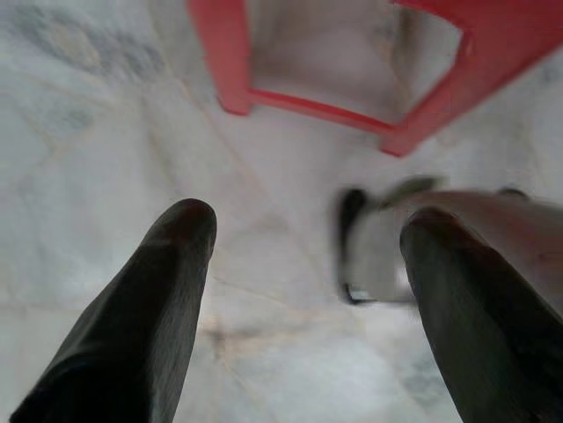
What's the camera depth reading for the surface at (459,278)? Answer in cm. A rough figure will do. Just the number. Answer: 7
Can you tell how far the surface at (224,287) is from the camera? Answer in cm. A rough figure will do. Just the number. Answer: 62
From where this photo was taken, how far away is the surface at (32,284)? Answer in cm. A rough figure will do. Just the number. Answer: 63
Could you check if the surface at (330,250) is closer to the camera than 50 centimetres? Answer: No
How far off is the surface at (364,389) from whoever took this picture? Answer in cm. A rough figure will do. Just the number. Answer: 63
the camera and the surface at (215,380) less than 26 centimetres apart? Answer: No
